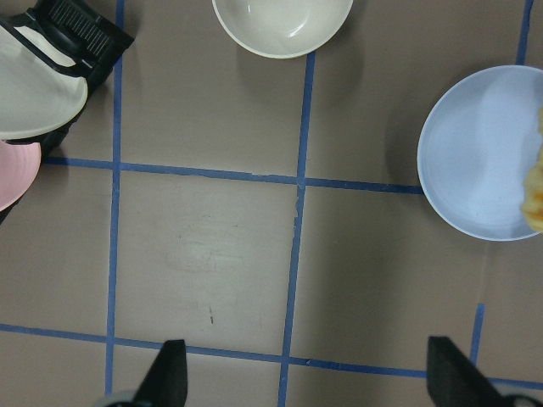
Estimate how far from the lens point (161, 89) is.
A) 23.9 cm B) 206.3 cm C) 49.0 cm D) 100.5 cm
C)
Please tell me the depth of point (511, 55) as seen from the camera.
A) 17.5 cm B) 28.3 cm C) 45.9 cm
C)
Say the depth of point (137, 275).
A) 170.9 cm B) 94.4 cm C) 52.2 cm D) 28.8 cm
C)
